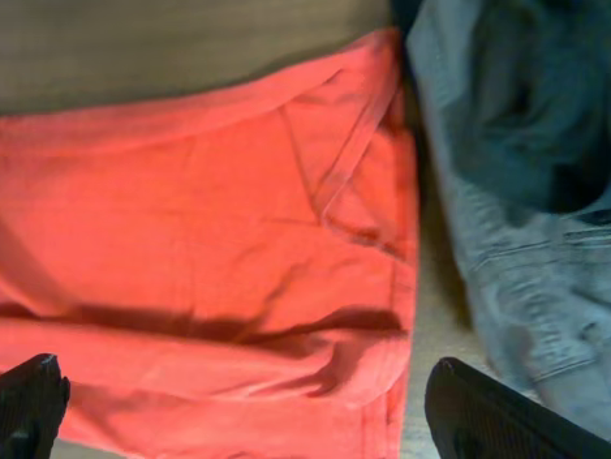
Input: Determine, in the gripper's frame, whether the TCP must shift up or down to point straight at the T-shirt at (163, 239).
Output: Go down.
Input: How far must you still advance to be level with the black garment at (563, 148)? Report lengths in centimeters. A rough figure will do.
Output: About 13 centimeters along the axis.
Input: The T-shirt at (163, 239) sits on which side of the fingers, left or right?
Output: From what I can see, left.
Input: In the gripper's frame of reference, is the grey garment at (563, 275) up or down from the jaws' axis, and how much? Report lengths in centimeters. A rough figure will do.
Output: It's 4 centimeters down.
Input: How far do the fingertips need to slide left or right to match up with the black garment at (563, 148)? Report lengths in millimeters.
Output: 156 millimeters to the right, roughly.
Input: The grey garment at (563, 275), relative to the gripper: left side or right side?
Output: Right, judging by the image.
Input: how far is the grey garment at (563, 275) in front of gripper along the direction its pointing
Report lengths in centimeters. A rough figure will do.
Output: 11 centimeters in the pointing direction.
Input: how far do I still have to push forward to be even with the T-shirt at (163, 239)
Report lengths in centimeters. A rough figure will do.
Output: 22 centimeters or so.
